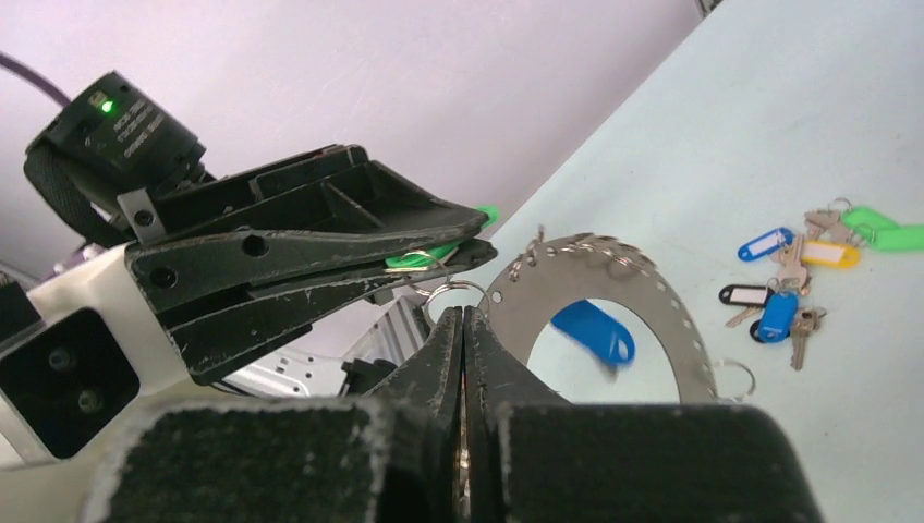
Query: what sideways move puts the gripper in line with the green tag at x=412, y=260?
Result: 1.8 cm to the left
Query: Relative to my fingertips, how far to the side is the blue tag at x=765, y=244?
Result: 28.6 cm to the right
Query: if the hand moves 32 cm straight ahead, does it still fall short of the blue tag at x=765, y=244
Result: no
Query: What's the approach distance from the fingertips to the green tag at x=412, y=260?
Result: 2.0 cm
